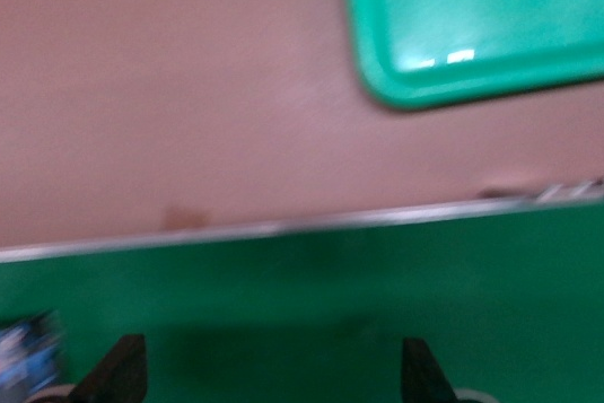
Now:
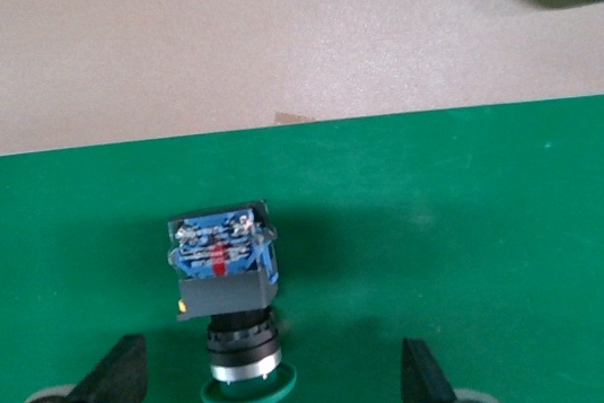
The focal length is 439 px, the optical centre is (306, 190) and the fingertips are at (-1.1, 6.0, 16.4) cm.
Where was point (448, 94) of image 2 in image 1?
[315, 192]
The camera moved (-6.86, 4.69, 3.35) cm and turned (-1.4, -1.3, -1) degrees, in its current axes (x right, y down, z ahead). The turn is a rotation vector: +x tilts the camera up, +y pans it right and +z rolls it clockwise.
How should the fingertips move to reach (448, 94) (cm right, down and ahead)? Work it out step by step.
In image 1: (315, 192)
Lens distortion: small
Corrected for the turn = (315, 192) rotated by (1.4, 1.3, 1) degrees = (325, 182)
Parallax in x = 325 − 448 = -123 px
Pixels from centre = 325 − 306 = 19 px
Depth = (focal length × move right − pixels from centre × move ahead) ÷ parallax = (439 × (-6.86) − 19 × 3.35) ÷ (-123) = (-3011.54 − 63.65) ÷ (-123) = -3075.19 ÷ (-123) = 25.0 cm
Right of the camera = (x − centre x) × depth ÷ focal length = (448 − 306) × 25.0 ÷ 439 = 8.1 cm
Down from the camera = (y − centre y) × depth ÷ focal length = (94 − 190) × 25.0 ÷ 439 = -5.5 cm
From the fingertips = (right, down, depth) − fingertips = (8.1, -5.5, 25.0) − (-1.1, 6.0, 16.4) = (9.2, -11.5, 8.6) cm
Between the fingers? no
